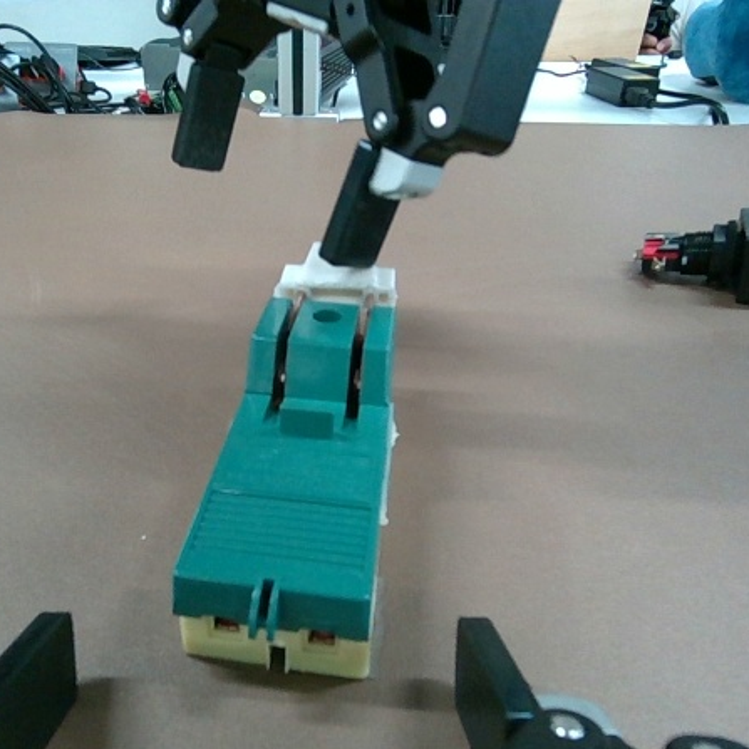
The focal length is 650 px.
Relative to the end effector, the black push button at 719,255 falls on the right.
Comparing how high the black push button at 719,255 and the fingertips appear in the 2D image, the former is higher.
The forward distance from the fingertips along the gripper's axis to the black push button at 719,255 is 16.7 cm.
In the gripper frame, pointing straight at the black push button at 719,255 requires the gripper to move up.
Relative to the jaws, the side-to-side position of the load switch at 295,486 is 0.8 cm to the right.
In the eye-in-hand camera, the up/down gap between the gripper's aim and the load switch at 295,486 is 4.3 cm up.
